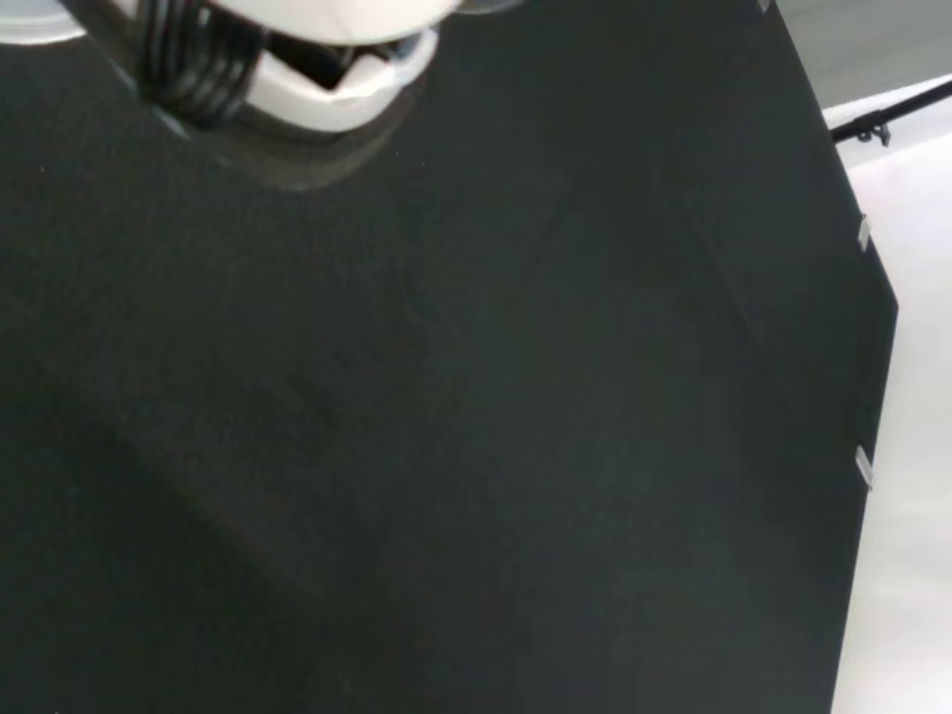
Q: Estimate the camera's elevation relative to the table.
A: 11.9 inches.
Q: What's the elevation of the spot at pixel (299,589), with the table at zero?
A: 0.0 inches.
